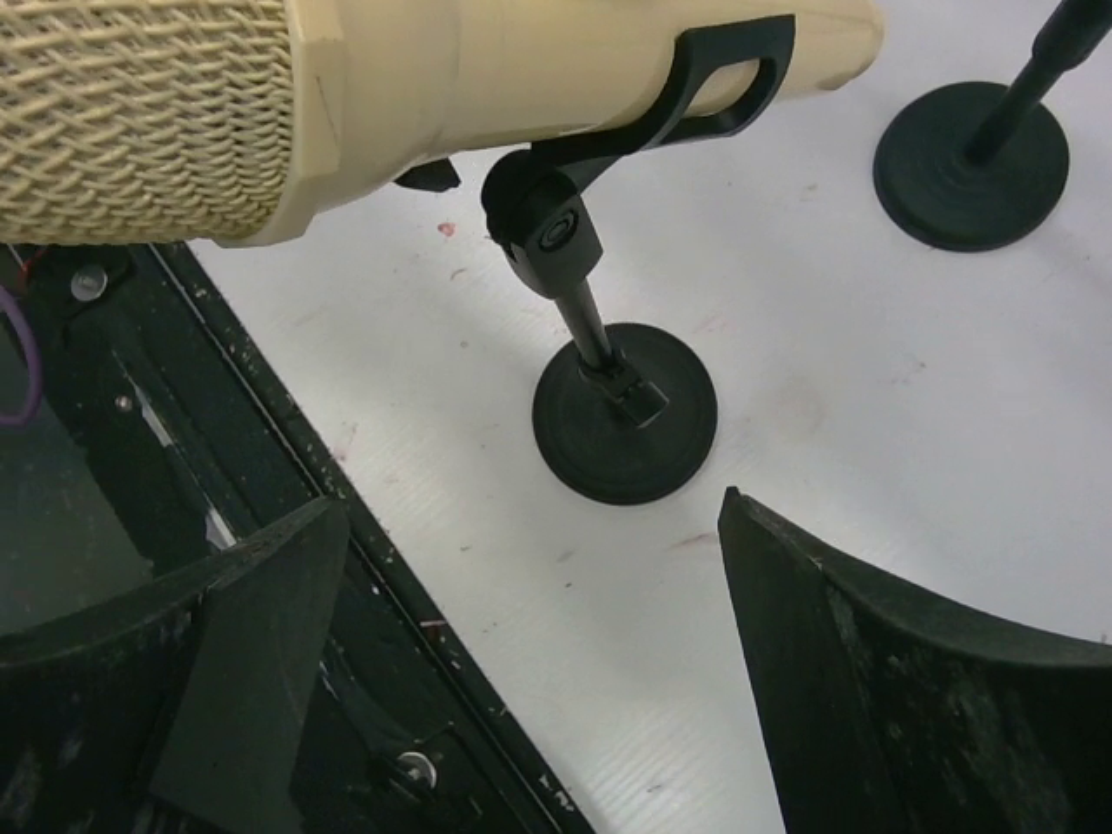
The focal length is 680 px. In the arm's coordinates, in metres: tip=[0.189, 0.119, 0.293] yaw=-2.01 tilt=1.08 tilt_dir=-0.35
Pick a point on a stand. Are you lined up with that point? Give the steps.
Stand: pixel (970, 169)
Where the gripper would land if lowered vertically: (625, 542)
Error right in the image ≈ 0.218 m
Error up in the image ≈ 0.221 m
Image right, in the arm's axes = (cos(yaw), sin(yaw)) = (cos(-2.01), sin(-2.01)) = (-0.425, -0.905)
Image up, in the arm's axes = (-sin(yaw), cos(yaw)) = (0.905, -0.425)
Move = error right × image right + error up × image up = 0.218 × (-0.425, -0.905) + 0.221 × (0.905, -0.425) = (0.107, -0.291) m
New position = tip + move = (0.189, 0.119) + (0.107, -0.291) = (0.296, -0.172) m
Distance to move = √(0.107² + (-0.291)²) = 0.310 m
Lined up (within 0.02 m)? 0.310 ≥ 0.02, so no
